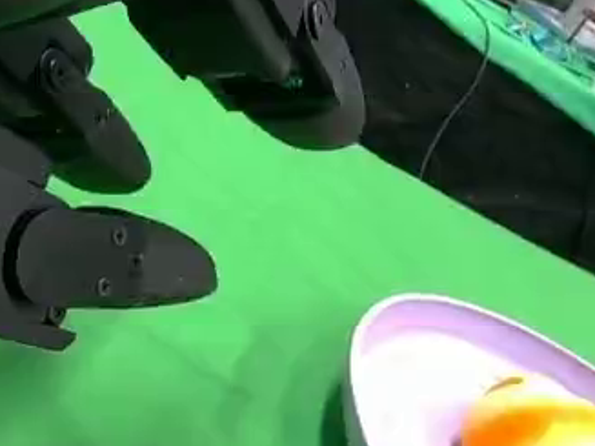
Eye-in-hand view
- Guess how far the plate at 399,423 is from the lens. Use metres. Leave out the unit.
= 0.260
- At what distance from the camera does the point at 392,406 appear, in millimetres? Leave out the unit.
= 263
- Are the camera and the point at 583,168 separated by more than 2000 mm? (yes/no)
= no
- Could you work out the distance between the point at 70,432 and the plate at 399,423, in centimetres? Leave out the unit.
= 12.1
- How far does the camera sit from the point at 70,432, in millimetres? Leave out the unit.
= 184
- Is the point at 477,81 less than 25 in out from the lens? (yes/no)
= no
